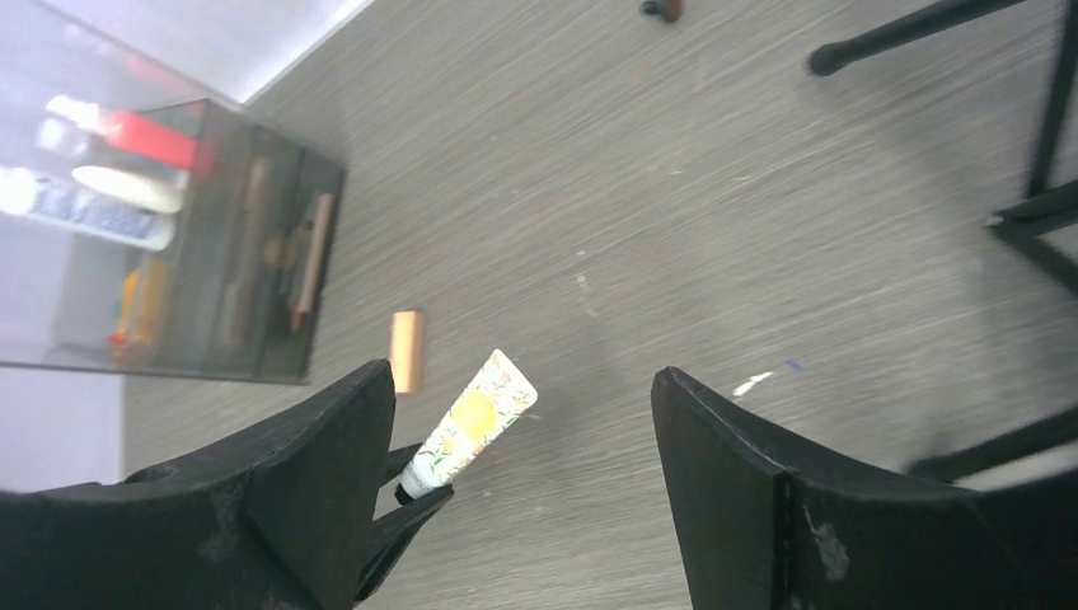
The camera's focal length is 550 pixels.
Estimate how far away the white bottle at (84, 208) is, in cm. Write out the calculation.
Real size ≈ 3.8 cm
Edges: (78, 231), (89, 192)
Size in pixels = √((89 - 78)² + (231 - 192)²) = 41 px
Depth = focal length · real size / size in pixels = 550 · 3.8 / 41 = 51.0 cm
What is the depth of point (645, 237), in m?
0.422
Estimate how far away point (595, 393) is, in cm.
42.0
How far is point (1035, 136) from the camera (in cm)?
31.1
